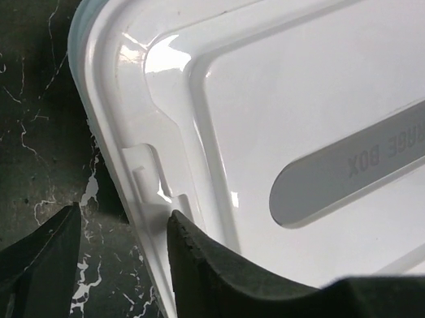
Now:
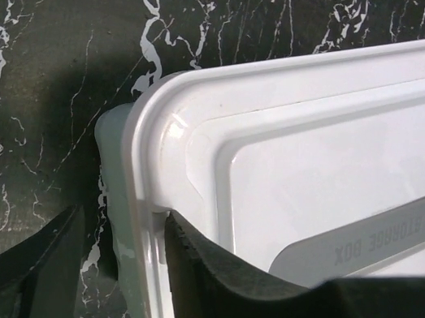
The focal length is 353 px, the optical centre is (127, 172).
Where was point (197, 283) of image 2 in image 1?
on the gripper
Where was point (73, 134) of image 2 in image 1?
[55, 57]
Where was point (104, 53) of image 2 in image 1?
out of view
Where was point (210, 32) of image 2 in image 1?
out of view
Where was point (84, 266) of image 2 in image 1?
[82, 200]
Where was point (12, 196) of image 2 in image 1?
out of view
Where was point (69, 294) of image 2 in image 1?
on the gripper
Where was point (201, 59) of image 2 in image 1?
out of view
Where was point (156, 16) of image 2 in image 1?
out of view
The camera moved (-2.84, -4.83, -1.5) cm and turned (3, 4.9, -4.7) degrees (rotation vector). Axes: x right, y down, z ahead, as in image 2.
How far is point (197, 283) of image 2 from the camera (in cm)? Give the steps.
In image 1: it moves with the camera, so can't triangulate
Depth ~ 7.2 cm
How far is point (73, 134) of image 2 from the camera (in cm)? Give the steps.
In image 1: (55, 57)
Lens distortion: small
Without the rotation = (55, 57) rotated by (-3, -4.9, 4.7) degrees = (33, 68)
Parallax in y = 68 - 134 = -66 px
Pixels from centre = 68 - 172 = -104 px
Depth = (focal length * move down - pixels from centre * move ahead) / parallax = (353 * (-4.83) - (-104) * (-1.5)) / (-66) = (-1704.99 - 156) / (-66) = -1860.99 / (-66) = 28.2 cm
